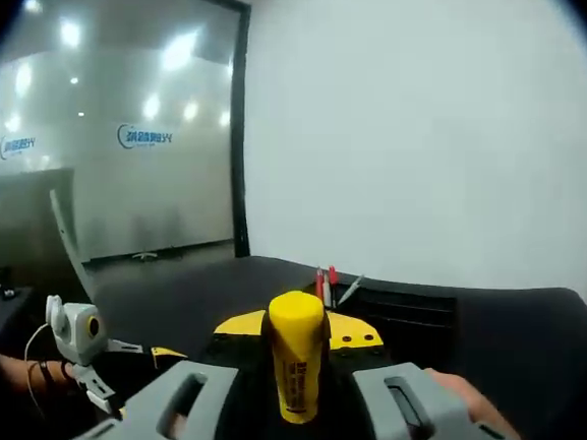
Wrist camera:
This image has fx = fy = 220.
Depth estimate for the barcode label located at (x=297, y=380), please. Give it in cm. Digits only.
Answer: 10.2
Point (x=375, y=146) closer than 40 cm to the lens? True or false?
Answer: False
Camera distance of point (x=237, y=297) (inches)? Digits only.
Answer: 20.1
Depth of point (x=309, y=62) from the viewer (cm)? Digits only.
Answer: 63.9
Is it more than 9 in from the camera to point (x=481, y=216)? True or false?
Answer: True
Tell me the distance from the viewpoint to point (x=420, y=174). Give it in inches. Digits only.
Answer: 18.0
